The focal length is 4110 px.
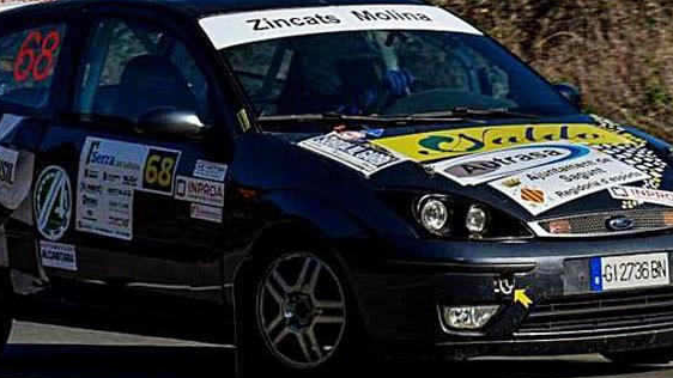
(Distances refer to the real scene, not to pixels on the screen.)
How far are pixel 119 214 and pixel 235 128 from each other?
818 millimetres

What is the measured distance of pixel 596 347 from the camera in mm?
15399

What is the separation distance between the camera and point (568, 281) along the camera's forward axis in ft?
49.4

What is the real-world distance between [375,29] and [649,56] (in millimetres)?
9407

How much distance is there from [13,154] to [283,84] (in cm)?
178

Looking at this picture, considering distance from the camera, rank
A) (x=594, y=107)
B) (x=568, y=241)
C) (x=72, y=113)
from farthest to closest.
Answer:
1. (x=594, y=107)
2. (x=72, y=113)
3. (x=568, y=241)

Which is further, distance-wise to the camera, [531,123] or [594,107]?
[594,107]

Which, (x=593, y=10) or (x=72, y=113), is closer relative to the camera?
(x=72, y=113)

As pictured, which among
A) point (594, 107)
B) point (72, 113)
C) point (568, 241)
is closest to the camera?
point (568, 241)

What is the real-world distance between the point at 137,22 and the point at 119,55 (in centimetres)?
22

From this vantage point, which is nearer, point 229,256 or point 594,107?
point 229,256

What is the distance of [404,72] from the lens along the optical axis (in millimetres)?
17202

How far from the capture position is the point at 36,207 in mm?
17875

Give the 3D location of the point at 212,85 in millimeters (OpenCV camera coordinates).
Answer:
(-509, -426, 16874)

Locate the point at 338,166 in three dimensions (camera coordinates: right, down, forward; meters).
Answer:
(0.01, -0.08, 15.49)

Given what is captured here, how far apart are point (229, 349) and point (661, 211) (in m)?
4.67

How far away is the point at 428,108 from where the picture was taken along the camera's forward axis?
1688 centimetres

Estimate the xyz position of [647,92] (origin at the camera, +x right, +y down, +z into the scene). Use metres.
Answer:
(1.98, -0.62, 26.23)

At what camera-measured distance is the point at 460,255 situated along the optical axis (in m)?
14.9

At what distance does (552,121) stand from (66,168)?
2.16 meters

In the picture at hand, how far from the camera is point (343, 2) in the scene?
59.0 feet

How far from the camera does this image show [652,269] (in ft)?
50.2

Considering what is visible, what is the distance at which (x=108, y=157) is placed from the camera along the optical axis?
56.4 feet
